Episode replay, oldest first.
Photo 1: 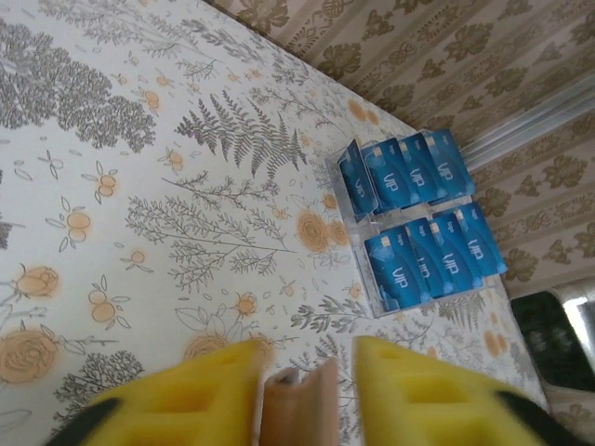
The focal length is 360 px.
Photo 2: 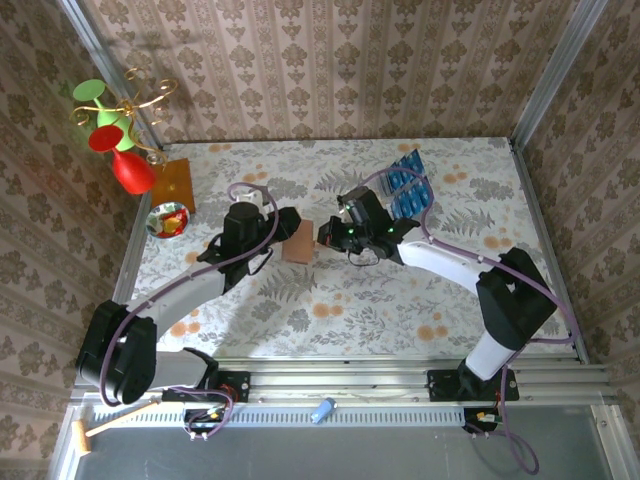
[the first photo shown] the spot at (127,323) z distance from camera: 227 mm
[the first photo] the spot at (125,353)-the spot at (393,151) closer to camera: the spot at (125,353)
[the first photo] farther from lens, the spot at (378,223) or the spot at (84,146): the spot at (378,223)
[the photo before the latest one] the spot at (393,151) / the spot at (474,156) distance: 460 mm
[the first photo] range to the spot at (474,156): 799 mm
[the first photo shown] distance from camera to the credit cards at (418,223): 404 mm
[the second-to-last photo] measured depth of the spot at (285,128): 420 mm
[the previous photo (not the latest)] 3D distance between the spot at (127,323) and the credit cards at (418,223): 306 mm
